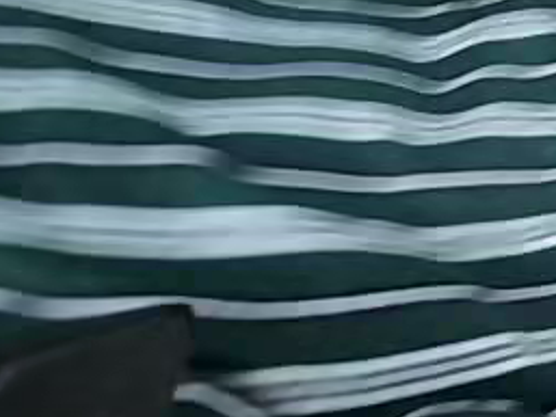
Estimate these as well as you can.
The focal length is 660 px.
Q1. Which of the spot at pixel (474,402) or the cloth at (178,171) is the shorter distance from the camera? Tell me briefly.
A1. The spot at pixel (474,402), I think.

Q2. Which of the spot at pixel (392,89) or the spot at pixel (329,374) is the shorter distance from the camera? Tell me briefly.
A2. The spot at pixel (329,374), I think.

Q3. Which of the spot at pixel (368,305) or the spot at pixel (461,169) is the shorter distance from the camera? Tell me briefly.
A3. The spot at pixel (368,305), I think.

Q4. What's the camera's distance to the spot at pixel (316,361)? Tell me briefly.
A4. Estimated at 15.6 centimeters.

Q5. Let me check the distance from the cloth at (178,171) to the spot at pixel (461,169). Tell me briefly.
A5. About 8.6 centimeters apart.

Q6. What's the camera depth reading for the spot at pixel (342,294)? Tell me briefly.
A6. The depth is 16.8 centimeters.

